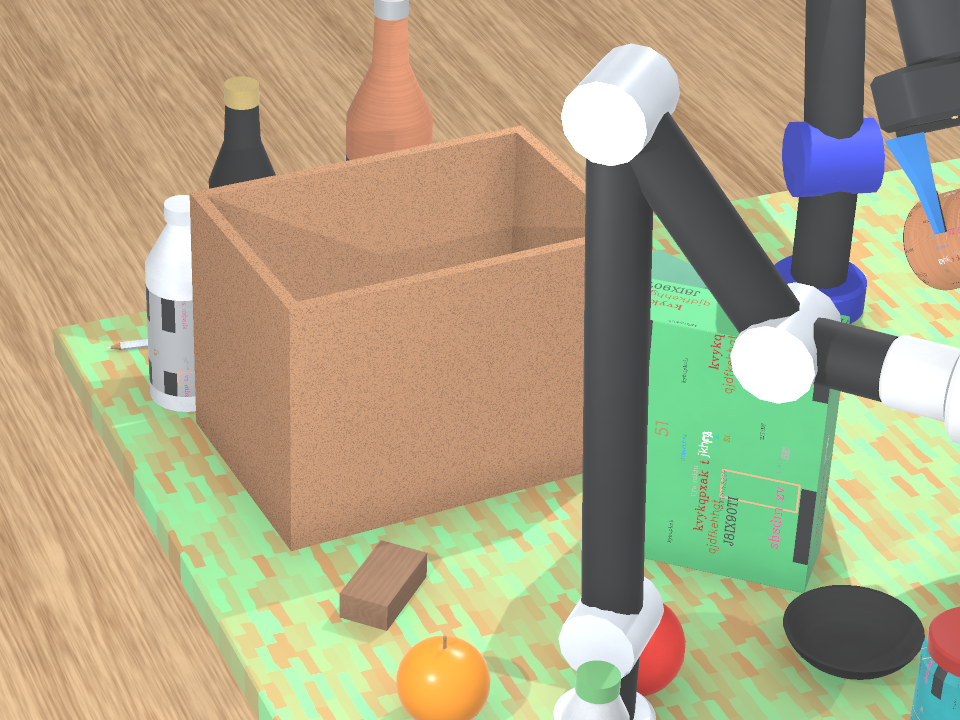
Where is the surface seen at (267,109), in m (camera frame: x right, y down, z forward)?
(-0.388, -0.458, 4.714)

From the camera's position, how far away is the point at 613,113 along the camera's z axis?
154.6cm

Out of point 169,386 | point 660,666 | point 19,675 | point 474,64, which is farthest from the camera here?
point 474,64

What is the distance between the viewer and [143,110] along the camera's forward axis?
4693mm

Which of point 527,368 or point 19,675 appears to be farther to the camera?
point 19,675

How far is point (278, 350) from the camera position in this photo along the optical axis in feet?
6.40

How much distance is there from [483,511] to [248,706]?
128.1cm

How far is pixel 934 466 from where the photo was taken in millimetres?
2156

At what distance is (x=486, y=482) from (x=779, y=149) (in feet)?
8.73

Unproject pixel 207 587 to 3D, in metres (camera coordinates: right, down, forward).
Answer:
(-0.209, 0.175, 1.982)

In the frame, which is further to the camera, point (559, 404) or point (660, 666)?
point (559, 404)

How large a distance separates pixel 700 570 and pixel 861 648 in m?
0.15

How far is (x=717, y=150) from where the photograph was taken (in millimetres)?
4636

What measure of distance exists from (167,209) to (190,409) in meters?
0.18

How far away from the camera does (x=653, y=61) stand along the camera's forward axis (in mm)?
1573

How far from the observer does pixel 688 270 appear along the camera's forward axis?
7.892 feet

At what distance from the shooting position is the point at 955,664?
1.76m
